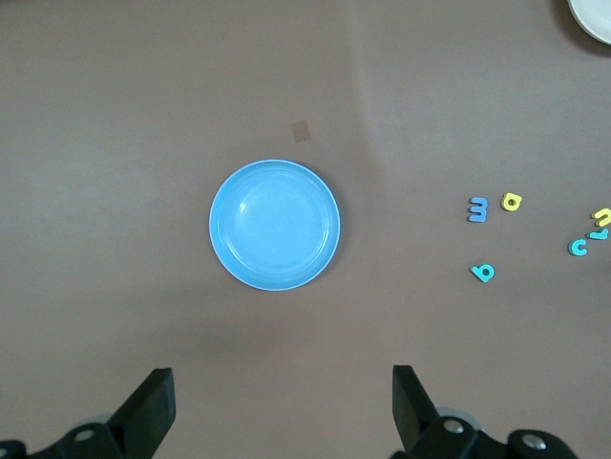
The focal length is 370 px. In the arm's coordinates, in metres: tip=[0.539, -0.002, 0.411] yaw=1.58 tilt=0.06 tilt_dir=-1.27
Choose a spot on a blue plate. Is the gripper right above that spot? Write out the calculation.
Blue plate: at (274, 212)
Going straight down, the gripper lands at: (317, 246)
Gap right in the picture ≈ -0.066 m
Gap up in the picture ≈ 0.053 m
Picture right, in the arm's axes = (cos(yaw), sin(yaw)) = (cos(1.58), sin(1.58)) = (-0.009, 1.000)
Picture up, in the arm's axes = (-sin(yaw), cos(yaw)) = (-1.000, -0.009)
Move = gap right × picture right + gap up × picture up = -0.066 × (-0.009, 1.000) + 0.053 × (-1.000, -0.009) = (-0.052, -0.066) m
Goal = tip + move = (0.539, -0.002) + (-0.052, -0.066) = (0.487, -0.068) m
Distance to move = √((-0.052)² + (-0.066)²) = 0.084 m
Lined up (within 0.02 m)? 0.084 ≥ 0.02, so no
